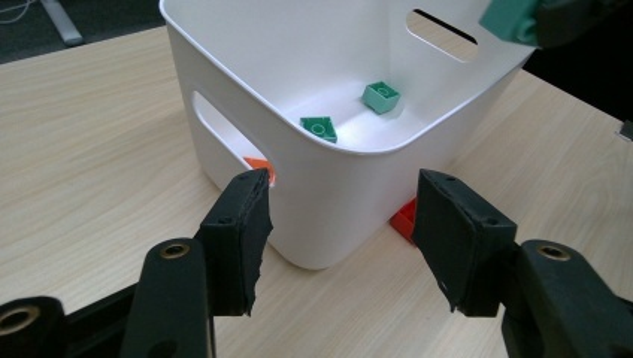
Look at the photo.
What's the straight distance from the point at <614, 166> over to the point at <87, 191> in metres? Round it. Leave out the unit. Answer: 0.58
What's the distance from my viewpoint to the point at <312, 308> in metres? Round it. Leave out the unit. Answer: 0.24
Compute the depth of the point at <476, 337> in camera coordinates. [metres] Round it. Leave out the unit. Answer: 0.24
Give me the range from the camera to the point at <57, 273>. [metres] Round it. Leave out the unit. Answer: 0.23
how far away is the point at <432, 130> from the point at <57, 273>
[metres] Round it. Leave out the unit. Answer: 0.26
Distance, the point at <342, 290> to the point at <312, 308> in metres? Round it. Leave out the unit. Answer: 0.03
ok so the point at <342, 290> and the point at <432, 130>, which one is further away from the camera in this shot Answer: point at <342, 290>
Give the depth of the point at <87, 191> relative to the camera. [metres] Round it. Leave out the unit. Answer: 0.27
